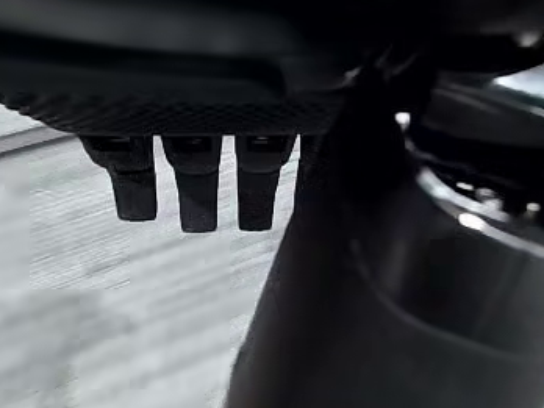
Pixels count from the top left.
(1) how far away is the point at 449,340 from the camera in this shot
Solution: ~66 millimeters
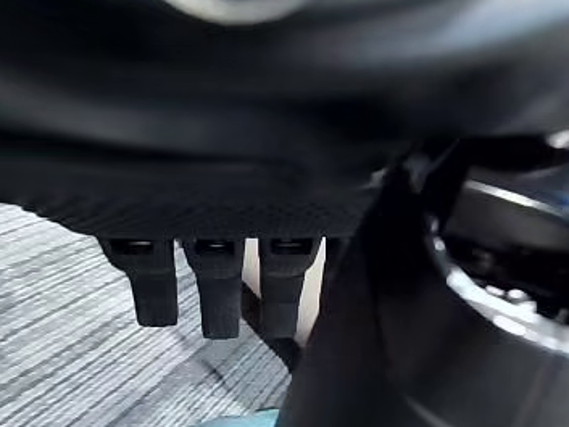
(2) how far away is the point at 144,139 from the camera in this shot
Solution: ~60 millimeters
